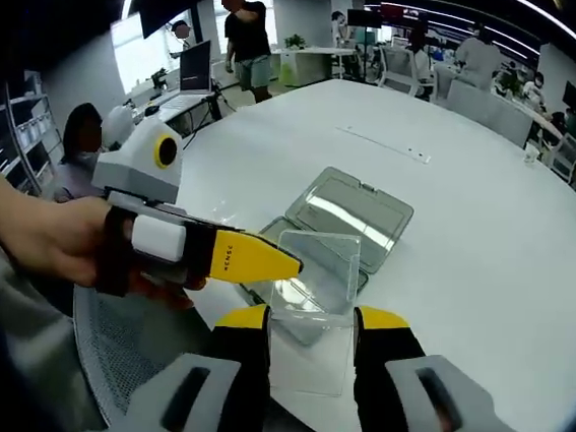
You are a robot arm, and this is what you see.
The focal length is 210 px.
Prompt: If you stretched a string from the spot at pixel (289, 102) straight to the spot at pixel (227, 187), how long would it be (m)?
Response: 0.586 metres

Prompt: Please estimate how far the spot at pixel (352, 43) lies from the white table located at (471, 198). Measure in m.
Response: 4.405 metres

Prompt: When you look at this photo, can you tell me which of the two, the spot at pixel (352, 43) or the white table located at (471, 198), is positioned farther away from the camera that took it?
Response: the spot at pixel (352, 43)

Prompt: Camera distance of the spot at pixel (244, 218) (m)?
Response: 0.405 metres

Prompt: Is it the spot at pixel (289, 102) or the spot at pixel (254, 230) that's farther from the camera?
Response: the spot at pixel (289, 102)

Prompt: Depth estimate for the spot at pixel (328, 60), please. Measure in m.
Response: 3.464 metres

